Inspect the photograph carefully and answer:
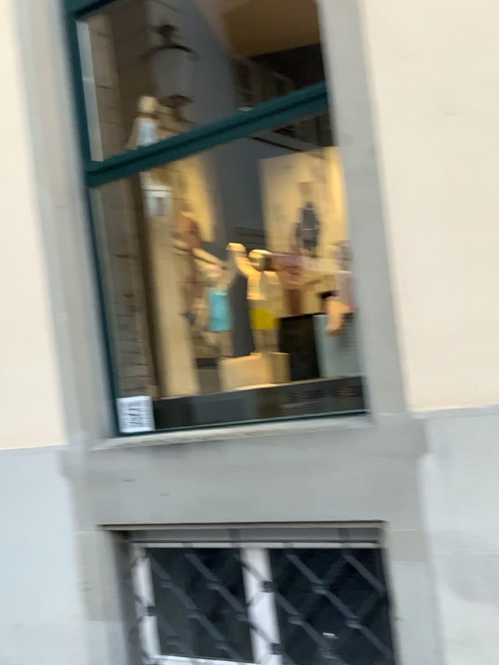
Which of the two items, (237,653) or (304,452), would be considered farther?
(237,653)

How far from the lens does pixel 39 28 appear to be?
416cm

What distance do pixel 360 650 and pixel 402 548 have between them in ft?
1.81

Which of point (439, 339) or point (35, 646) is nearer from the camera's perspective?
point (439, 339)

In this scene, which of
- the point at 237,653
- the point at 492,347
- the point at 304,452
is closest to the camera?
the point at 492,347

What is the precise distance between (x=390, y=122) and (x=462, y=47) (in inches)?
13.9

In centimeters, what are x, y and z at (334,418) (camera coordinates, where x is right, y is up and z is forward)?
(42, -43, 396)

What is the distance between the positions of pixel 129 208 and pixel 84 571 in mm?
2026

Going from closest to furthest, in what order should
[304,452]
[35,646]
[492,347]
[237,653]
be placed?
1. [492,347]
2. [304,452]
3. [237,653]
4. [35,646]

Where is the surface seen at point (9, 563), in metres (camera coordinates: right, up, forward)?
(-1.32, -1.27, 4.30)

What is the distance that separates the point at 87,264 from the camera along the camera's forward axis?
4000 millimetres

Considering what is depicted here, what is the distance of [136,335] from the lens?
4550 mm

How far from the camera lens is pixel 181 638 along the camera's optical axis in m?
3.88

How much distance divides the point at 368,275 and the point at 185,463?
1210mm

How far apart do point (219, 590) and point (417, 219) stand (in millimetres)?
2099

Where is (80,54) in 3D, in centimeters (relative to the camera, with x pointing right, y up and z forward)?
(-86, 141, 413)

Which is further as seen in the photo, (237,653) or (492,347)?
(237,653)

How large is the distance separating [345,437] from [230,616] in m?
1.18

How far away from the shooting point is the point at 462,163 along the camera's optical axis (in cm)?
297

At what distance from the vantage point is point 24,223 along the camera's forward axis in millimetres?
4228

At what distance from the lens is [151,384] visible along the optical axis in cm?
452

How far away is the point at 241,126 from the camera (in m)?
3.71

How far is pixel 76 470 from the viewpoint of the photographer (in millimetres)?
3996
